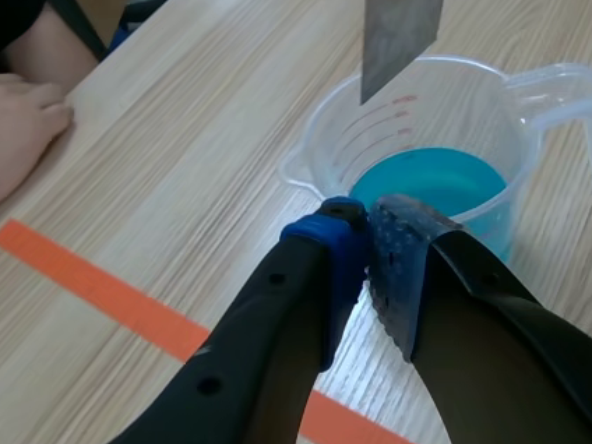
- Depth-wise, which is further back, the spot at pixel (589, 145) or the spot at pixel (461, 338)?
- The spot at pixel (589, 145) is further.
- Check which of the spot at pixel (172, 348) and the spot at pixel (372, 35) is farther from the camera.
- The more distant is the spot at pixel (172, 348).
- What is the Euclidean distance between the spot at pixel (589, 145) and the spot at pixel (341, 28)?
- I'd say 0.231 m.
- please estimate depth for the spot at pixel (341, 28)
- The camera is 0.407 m from the spot at pixel (341, 28).
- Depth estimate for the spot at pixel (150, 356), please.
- Approximately 0.288 m.
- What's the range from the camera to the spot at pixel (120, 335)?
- About 0.301 m.
